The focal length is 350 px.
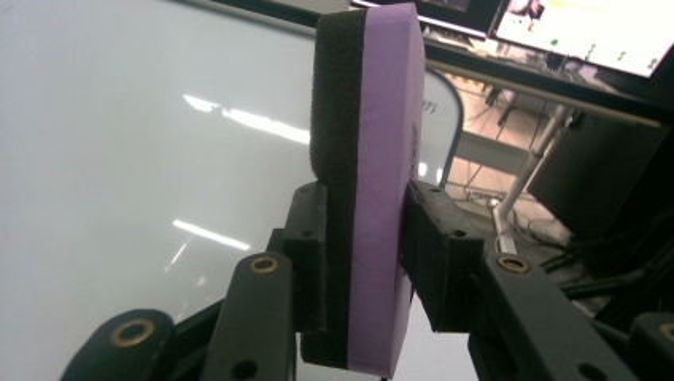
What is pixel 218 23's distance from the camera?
8.08 inches

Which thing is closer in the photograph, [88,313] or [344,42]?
[344,42]

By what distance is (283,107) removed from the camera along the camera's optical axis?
0.195 m

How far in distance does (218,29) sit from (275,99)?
57 millimetres

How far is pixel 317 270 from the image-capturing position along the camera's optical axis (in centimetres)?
7.5

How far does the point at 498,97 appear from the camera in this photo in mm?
2611

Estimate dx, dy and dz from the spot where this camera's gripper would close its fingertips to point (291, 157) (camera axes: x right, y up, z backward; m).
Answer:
(-0.033, 0.024, -0.079)

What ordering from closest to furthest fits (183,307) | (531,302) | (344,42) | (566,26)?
(531,302) → (344,42) → (183,307) → (566,26)

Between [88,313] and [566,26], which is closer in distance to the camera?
[88,313]

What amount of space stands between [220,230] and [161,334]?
14.0 cm

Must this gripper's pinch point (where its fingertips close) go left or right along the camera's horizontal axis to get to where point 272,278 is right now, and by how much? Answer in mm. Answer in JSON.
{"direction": "left", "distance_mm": 21}

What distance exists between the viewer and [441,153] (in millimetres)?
187

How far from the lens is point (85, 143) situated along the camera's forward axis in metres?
0.200

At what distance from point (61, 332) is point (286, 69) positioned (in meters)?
0.190

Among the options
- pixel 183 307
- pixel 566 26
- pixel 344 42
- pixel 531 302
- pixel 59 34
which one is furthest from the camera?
pixel 566 26

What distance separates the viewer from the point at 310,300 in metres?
0.076

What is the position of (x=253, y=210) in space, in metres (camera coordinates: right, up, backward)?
(-0.045, -0.011, -0.188)

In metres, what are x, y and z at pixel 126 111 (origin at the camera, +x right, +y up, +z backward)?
(-0.123, 0.046, -0.201)

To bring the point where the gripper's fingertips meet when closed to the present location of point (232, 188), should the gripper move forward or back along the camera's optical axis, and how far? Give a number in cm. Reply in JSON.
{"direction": "forward", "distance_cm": 7.8}

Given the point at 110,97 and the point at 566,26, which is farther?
the point at 566,26

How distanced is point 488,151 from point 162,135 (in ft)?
5.478

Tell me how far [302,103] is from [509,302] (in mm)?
160

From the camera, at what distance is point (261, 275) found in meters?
0.065

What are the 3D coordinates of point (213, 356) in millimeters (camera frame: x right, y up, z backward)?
(-17, -23, -47)

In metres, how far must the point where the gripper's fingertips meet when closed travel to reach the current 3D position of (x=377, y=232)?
0.020

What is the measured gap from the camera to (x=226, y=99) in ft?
0.650

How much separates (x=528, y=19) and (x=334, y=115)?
1502 mm
